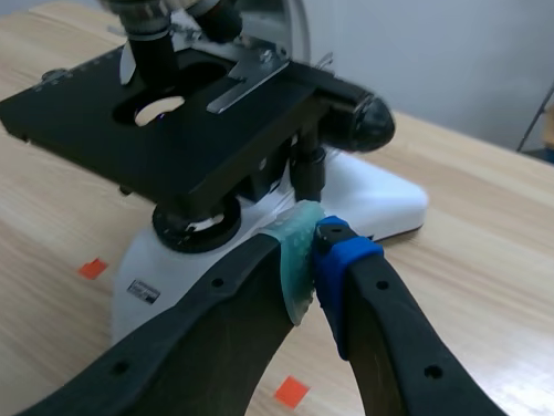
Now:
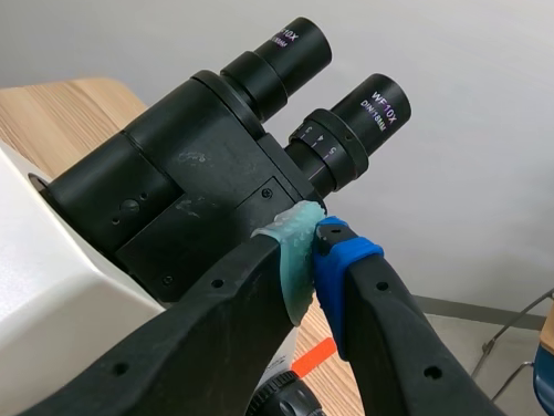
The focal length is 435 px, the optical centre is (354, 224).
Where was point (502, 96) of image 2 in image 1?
out of view
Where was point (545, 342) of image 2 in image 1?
[550, 142]
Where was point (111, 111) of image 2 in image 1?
[77, 23]
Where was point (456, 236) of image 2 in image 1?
[439, 88]
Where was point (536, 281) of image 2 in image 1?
[526, 110]
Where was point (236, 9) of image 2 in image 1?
out of view
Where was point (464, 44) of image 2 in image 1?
out of view
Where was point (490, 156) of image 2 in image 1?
out of view
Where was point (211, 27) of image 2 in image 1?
out of view
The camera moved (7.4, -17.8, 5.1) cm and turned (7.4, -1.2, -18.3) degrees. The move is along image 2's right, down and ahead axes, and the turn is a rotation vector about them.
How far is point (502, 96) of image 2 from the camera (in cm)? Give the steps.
In image 1: out of view, so can't triangulate
Depth ≈ 102.9 cm
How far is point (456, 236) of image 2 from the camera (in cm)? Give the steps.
In image 1: (439, 88)
Lens distortion: small
Corrected for the turn = (439, 88) rotated by (-7.4, 1.2, 18.3) degrees = (475, 180)
Disparity in y = 180 - 236 = -56 px
Pixels from centre = 180 - 224 = -44 px
Depth = (focal length × move down - pixels from centre × move ahead) / disparity = (435 × (-17.8) - (-44) × 5.1) / (-56) = (-7743 - (-224.4)) / (-56) = -7518.6 / (-56) = 134.3 cm
